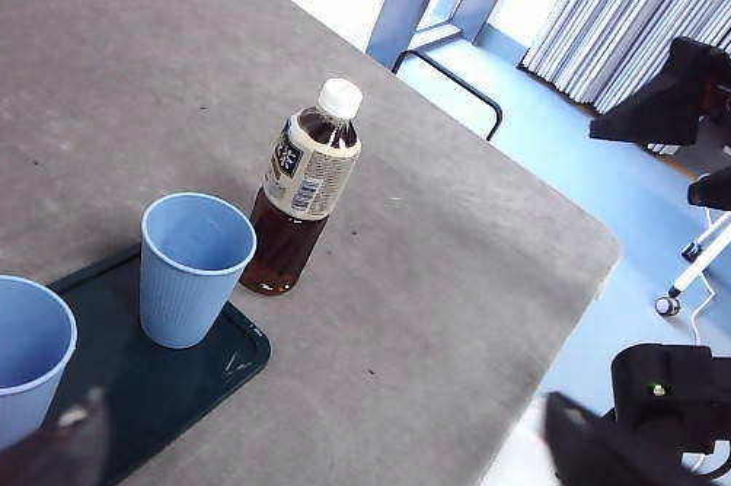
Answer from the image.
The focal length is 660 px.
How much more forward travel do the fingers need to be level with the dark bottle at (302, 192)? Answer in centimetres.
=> 42.5 cm
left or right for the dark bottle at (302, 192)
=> left
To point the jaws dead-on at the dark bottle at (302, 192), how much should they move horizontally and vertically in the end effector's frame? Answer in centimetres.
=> left: 2.1 cm; down: 7.0 cm
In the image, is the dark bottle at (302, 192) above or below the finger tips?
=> above
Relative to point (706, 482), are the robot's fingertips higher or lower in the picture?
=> higher
